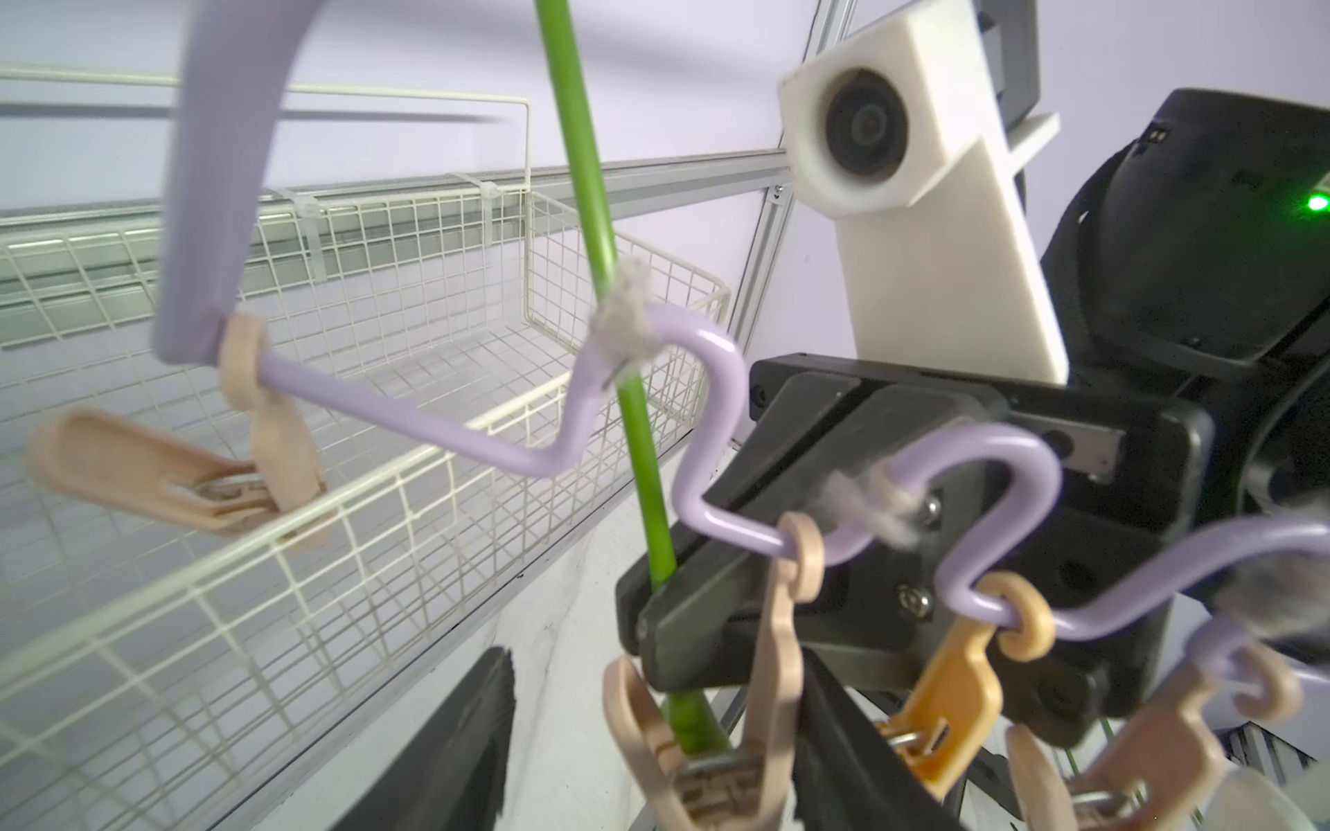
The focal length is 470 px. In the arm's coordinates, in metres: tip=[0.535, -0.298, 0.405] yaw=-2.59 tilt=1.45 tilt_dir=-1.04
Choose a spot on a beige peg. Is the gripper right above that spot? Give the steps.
Beige peg: at (772, 693)
Going straight down, the gripper lands at: (655, 673)
Offset right in the image: about 0.018 m
Offset up in the image: about -0.011 m
Image right, in the arm's axes = (cos(yaw), sin(yaw)) = (cos(-2.59), sin(-2.59)) = (-0.852, -0.524)
Image up, in the arm's axes = (-sin(yaw), cos(yaw)) = (0.524, -0.852)
Move = offset right * image right + offset up * image up = 0.018 * (-0.852, -0.524) + (-0.011) * (0.524, -0.852) = (-0.021, 0.000) m
New position = tip + move = (0.535, -0.298) + (-0.021, 0.000) = (0.514, -0.298) m
Distance to move = sqrt((-0.021)^2 + 0.000^2) = 0.021 m
Lined up (within 0.02 m)? 0.021 >= 0.02, so no
